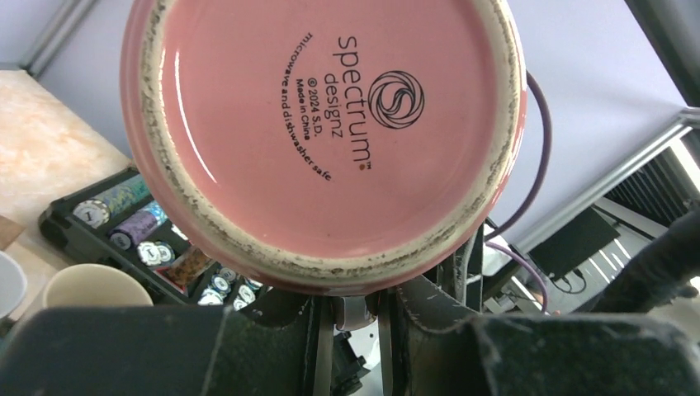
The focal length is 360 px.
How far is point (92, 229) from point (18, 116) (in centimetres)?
29.1

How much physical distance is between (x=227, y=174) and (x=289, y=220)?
0.01m

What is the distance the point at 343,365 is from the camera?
0.57 m

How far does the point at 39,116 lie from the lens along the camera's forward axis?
0.61 m

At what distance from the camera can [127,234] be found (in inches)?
19.29

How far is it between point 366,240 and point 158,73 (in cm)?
4.9

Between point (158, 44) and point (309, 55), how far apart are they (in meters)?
0.03

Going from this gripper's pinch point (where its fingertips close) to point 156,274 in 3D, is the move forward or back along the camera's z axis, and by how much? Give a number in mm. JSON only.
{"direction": "forward", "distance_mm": 351}

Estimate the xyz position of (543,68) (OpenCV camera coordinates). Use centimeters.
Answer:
(39.0, -27.0, 73.5)

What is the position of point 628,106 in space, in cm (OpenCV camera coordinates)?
(59.3, -19.9, 76.7)

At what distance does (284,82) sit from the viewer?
0.07 metres

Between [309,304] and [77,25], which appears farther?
[77,25]

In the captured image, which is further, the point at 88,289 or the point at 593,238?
the point at 593,238

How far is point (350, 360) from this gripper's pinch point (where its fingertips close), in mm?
485

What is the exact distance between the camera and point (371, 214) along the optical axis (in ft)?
0.24

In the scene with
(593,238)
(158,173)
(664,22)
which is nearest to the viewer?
(158,173)

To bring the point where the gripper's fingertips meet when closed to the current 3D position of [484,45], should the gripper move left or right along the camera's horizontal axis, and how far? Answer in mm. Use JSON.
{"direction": "right", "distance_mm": 26}

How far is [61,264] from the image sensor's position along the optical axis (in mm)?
463

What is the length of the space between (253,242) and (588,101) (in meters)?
0.89

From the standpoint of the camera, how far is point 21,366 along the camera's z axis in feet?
0.10

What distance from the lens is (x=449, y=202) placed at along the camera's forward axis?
0.07m

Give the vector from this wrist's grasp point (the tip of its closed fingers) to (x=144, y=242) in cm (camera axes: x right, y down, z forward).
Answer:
(-30.9, 4.5, 36.7)

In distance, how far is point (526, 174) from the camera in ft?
2.54

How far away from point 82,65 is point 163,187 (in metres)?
0.88

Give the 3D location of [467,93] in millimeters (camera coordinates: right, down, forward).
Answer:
(23, -21, 72)

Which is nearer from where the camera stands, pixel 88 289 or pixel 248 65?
pixel 248 65

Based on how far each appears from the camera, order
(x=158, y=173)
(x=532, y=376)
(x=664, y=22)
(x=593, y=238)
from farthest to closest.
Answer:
(x=593, y=238)
(x=664, y=22)
(x=158, y=173)
(x=532, y=376)
